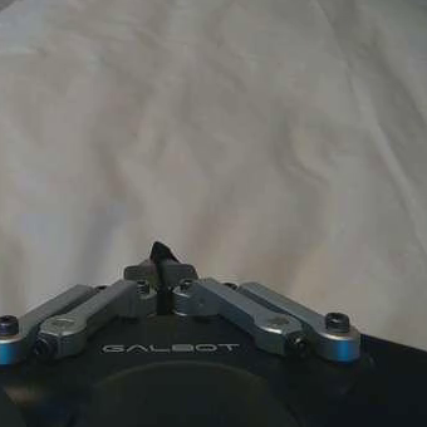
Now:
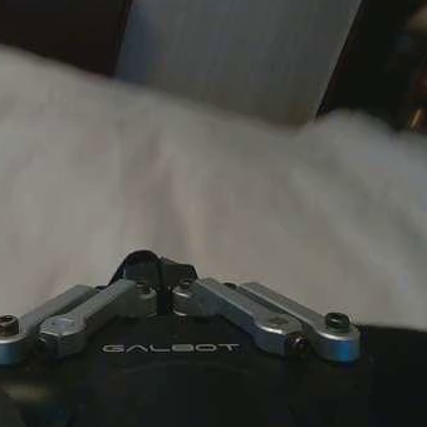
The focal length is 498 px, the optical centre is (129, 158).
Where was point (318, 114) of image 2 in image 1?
out of view
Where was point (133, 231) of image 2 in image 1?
[360, 84]
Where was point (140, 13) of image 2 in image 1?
out of view
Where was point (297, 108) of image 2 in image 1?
out of view
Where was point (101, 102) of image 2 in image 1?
out of view
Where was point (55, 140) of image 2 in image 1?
out of view
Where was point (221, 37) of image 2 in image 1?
out of view
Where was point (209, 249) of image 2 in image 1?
out of view
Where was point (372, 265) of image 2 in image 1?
out of view
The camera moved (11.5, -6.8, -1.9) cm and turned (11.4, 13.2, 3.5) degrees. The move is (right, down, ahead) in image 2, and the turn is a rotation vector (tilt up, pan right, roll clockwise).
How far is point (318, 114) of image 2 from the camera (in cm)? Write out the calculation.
In image 1: out of view, so can't triangulate
Estimated depth ≈ 351.1 cm
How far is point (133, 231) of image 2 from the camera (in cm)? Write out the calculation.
In image 1: (360, 84)
Lens distortion: small
Without the rotation = (360, 84) rotated by (-11.4, -13.2, -3.5) degrees = (229, 176)
Shift in x = 229 - 133 = 96 px
Pixels from centre = 229 - 129 = 100 px
Depth = (focal length · move right - pixels from centre · move ahead) / shift = (498 · 11.5 - 100 · (-1.9)) / 96 = (5727 - (-190)) / 96 = 5917 / 96 = 61.6 cm
